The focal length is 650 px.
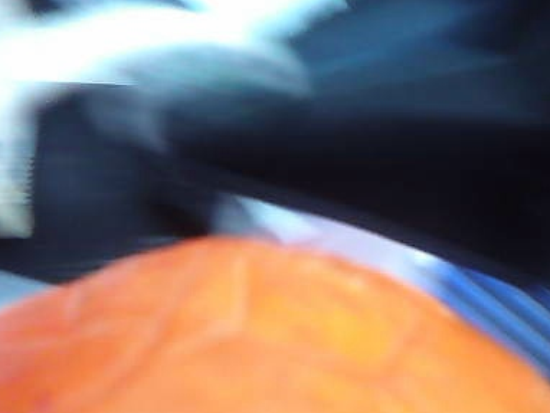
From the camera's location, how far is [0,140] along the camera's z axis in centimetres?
49.8

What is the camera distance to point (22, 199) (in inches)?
20.82

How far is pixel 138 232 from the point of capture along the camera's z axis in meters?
0.566

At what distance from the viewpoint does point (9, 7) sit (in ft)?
1.787

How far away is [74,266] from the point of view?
1.732ft

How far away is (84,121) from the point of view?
604 millimetres

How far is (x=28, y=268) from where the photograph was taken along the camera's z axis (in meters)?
0.513

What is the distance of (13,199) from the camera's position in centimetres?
50.7
